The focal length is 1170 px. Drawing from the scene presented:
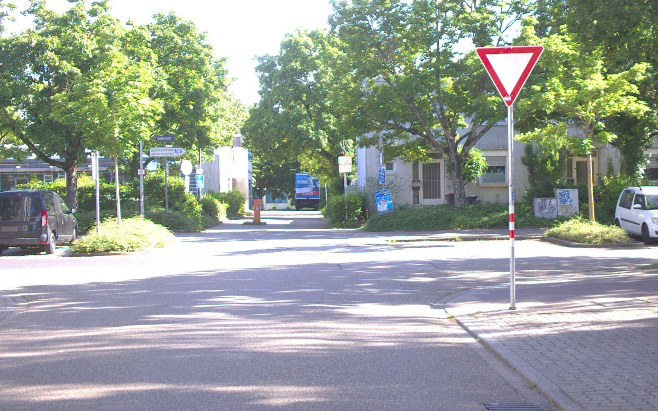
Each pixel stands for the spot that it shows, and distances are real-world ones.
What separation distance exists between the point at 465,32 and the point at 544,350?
3237 centimetres

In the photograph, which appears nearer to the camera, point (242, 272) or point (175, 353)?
point (175, 353)

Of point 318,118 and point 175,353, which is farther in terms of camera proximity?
point 318,118

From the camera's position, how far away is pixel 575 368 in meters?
10.1

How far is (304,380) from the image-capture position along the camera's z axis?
9.66m

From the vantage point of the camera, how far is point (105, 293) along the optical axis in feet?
60.3

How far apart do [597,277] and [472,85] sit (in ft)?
83.4

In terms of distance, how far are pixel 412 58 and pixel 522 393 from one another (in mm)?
34237

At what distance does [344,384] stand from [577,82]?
1035 inches

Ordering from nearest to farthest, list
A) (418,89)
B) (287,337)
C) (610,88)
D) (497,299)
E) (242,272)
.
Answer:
(287,337), (497,299), (242,272), (610,88), (418,89)

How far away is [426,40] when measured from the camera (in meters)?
41.0

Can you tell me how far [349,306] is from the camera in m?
15.5

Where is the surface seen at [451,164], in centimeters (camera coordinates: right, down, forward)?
(556, -163, 5230)

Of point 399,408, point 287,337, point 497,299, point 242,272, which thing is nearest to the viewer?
point 399,408

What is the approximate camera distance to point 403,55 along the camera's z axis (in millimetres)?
41783

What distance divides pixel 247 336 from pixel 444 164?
40456mm

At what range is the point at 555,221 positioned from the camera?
41.2m

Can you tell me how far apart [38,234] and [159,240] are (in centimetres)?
330

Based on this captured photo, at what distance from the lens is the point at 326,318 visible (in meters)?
14.0

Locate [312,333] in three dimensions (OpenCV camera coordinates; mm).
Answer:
(-162, 1428, 12805)

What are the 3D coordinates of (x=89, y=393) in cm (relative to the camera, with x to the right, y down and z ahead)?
(-184, 149, 912)

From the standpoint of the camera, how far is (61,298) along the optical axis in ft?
57.6

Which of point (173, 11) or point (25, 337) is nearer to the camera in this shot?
point (25, 337)
